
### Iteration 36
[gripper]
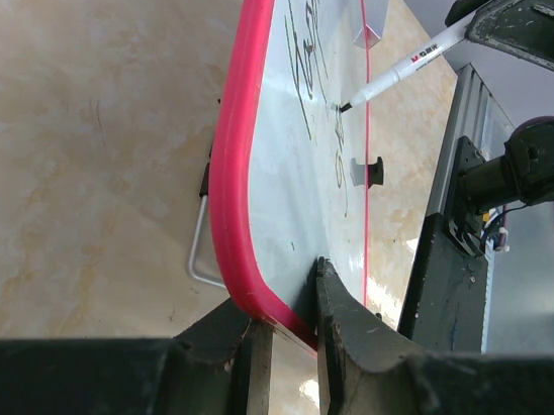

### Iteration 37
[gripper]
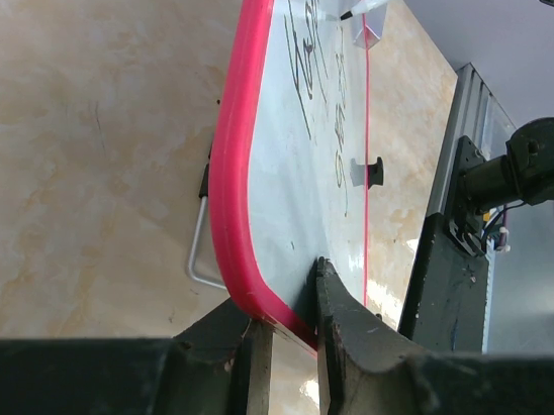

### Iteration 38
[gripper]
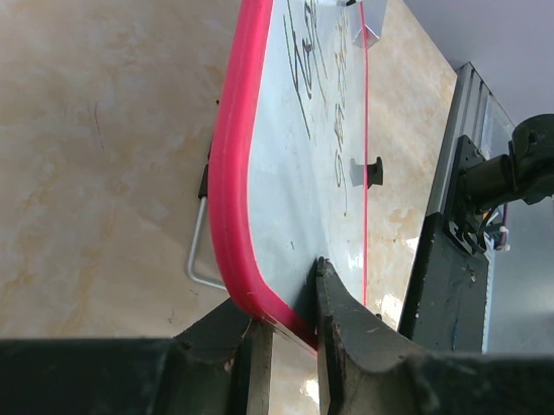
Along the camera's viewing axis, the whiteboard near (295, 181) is 116 mm out.
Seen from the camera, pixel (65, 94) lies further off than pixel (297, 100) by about 123 mm.
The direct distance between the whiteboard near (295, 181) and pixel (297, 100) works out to 25 mm.
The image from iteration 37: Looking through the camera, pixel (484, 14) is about 645 mm away.
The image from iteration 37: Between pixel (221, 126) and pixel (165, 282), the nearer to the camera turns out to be pixel (221, 126).
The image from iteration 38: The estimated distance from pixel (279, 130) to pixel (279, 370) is 225 mm.
